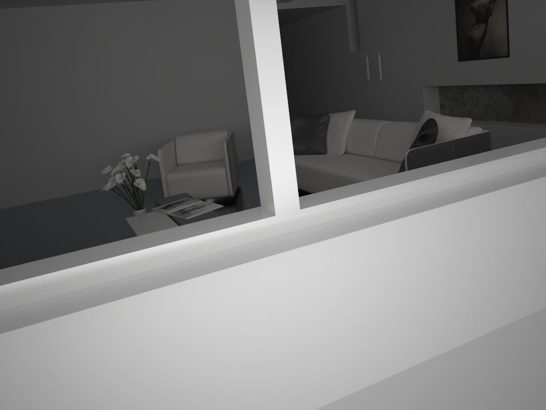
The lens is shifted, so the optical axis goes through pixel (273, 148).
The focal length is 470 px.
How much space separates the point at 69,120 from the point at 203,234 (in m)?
5.69

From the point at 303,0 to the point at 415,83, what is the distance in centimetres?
228

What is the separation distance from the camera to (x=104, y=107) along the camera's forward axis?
6.48 metres

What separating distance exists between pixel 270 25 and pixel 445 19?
209 inches

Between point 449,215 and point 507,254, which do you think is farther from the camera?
point 507,254

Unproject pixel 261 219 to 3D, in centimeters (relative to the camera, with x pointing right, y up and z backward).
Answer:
(-3, -20, -134)

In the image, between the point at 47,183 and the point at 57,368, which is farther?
the point at 47,183

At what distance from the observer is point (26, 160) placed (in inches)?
243

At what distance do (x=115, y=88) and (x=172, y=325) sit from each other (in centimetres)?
545

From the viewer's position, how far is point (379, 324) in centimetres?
196

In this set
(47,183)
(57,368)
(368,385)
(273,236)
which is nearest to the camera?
(273,236)

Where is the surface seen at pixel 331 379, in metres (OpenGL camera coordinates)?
(0.23, -0.92, -1.88)

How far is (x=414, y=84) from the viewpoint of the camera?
6668 millimetres

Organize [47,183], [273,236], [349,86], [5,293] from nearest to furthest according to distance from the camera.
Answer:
[5,293] → [273,236] → [47,183] → [349,86]

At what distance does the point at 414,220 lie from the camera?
1973mm

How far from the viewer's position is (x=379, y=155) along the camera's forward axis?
15.0ft

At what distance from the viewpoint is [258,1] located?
1.27m

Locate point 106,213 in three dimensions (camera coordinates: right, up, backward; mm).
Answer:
(-1847, -724, -5222)

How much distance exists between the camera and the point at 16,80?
6.02 meters

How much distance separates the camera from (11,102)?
237 inches

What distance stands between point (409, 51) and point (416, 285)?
17.1ft

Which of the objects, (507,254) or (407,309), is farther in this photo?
(507,254)

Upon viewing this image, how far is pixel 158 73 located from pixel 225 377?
558cm
